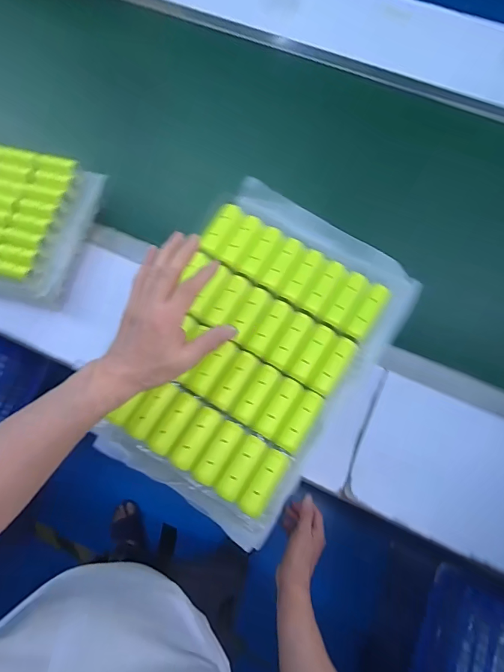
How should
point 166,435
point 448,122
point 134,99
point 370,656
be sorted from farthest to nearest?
point 134,99 > point 370,656 > point 448,122 > point 166,435

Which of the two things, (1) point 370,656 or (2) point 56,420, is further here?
(1) point 370,656

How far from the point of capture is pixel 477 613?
805 millimetres

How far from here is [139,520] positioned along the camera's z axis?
1.380m

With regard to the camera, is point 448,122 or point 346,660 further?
point 346,660

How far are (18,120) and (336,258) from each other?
169.1 cm

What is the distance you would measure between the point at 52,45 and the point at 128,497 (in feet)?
5.608

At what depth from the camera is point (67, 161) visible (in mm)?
773

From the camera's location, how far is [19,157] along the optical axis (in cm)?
77.1

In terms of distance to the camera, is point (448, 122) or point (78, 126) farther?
point (78, 126)

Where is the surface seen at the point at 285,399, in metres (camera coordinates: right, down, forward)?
(0.040, 0.077, 0.463)

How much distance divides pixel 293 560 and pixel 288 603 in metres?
0.058

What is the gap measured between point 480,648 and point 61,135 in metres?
2.169

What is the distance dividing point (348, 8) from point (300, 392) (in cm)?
104.0

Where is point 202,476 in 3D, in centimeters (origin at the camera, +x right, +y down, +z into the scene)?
(-5.6, 16.0, 43.3)

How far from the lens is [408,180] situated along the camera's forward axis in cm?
91.2

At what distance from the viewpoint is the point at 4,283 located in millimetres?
796

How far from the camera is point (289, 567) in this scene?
57.4cm

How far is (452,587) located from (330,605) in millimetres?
718

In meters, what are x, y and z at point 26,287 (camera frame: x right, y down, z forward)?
(-0.402, -0.085, 0.701)

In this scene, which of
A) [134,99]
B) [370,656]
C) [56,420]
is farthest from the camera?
[134,99]

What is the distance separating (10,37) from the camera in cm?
148.1

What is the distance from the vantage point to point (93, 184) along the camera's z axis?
0.787 m
